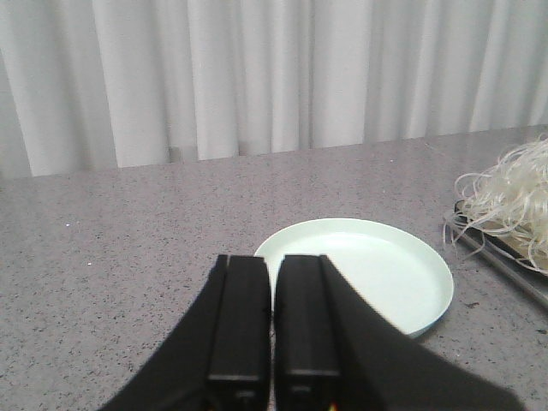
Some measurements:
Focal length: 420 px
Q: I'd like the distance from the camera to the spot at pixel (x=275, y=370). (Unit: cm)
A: 8.3 centimetres
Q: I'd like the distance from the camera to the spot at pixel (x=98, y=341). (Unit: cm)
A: 34.8 centimetres
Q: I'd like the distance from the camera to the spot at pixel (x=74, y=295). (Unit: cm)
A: 40.2 centimetres
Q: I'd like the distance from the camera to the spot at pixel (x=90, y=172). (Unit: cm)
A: 68.3 centimetres
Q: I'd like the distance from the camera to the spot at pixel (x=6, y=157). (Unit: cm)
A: 68.8 centimetres
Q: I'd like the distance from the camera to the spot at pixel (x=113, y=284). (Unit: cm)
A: 41.5 centimetres
